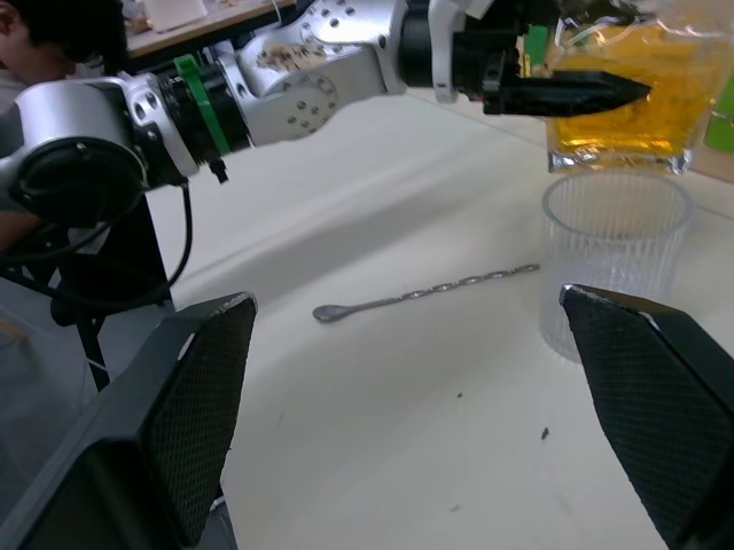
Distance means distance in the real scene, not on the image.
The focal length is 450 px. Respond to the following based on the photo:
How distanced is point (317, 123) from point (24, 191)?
17.4 cm

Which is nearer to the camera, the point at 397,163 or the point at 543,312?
the point at 543,312

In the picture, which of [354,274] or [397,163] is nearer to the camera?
[354,274]

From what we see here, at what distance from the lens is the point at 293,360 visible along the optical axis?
316mm

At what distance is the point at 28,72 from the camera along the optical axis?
88.2 centimetres

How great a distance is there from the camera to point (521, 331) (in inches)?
11.60

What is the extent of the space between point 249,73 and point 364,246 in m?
0.17

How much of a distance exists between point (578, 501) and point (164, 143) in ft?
0.99

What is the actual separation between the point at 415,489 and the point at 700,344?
0.634 ft

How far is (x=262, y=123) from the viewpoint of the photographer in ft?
0.95

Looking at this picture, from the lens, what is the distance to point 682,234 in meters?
0.22

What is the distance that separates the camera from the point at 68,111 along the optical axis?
24.7 cm

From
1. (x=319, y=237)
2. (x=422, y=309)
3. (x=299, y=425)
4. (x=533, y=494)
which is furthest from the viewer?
(x=319, y=237)

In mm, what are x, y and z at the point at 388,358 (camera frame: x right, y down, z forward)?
(15, 58, 301)

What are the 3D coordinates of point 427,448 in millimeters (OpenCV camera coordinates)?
(34, 97, 246)

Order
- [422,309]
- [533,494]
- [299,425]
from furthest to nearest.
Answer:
[422,309] > [299,425] > [533,494]

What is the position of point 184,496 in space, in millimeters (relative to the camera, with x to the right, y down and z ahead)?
(-27, 33, 66)

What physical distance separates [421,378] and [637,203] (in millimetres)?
160

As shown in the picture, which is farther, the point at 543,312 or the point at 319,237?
the point at 319,237

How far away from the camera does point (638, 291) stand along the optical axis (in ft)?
0.76

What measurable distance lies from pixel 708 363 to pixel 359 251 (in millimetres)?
340

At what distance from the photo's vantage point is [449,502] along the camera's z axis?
22.2cm

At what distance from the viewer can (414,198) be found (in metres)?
0.44
